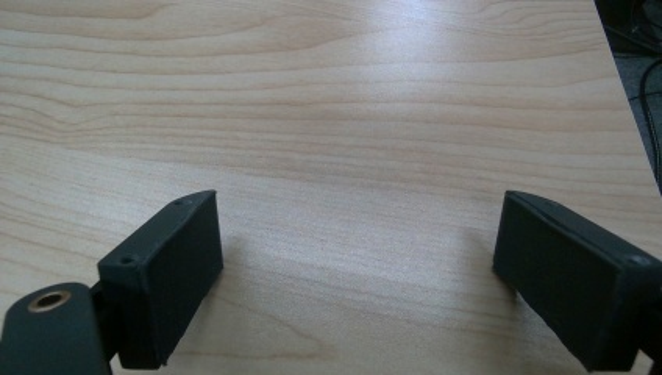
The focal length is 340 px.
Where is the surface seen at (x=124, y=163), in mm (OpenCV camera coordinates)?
(-72, -8, 119)

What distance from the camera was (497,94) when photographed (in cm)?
13.5

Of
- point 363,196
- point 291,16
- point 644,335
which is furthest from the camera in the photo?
point 291,16

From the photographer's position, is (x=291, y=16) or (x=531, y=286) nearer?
(x=531, y=286)

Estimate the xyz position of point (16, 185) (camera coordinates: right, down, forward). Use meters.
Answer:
(-0.106, -0.001, 0.114)

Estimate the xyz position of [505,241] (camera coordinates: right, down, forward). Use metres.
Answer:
(0.045, 0.014, 0.086)

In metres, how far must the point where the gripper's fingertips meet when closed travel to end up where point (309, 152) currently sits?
0.026

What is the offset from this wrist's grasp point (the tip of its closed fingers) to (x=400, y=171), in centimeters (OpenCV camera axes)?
(1.6, -1.2, 0.6)

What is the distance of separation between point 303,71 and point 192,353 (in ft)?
0.355

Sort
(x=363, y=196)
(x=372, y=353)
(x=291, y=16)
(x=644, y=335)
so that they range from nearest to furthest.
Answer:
(x=644, y=335) → (x=372, y=353) → (x=363, y=196) → (x=291, y=16)

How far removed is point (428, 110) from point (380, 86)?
0.85 inches

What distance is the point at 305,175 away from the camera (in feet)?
0.384

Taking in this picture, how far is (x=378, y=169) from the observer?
0.118m

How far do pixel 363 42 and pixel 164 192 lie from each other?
4.00 inches

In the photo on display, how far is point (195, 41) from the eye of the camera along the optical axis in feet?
0.488

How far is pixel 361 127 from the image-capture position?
0.127m

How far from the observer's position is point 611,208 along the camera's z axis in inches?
4.41

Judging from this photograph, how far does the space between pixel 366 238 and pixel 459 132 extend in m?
0.056

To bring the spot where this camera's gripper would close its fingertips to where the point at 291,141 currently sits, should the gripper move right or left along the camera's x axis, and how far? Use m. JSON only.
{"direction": "left", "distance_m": 0.023}

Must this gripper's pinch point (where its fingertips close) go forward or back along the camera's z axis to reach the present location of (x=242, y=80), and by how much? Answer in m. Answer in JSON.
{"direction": "forward", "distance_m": 0.025}

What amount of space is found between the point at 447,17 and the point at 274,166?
11.0 centimetres

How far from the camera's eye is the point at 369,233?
0.352ft

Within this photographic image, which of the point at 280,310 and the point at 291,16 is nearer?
the point at 280,310

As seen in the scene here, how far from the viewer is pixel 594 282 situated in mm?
62

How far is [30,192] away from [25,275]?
0.030m

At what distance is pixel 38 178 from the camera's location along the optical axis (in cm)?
11.5

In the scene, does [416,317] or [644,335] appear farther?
[416,317]
